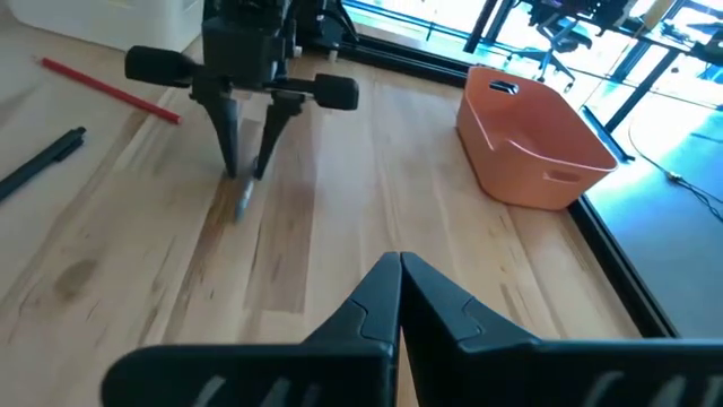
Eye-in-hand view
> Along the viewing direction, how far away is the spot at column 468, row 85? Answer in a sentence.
The spot at column 468, row 85 lies at roughly 19.5 inches from the camera.
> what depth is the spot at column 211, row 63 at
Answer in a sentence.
In camera coordinates, the spot at column 211, row 63 has a depth of 11.0 inches.
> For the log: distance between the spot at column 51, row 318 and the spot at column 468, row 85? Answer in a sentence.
The real-world distance between the spot at column 51, row 318 and the spot at column 468, row 85 is approximately 19.1 inches.
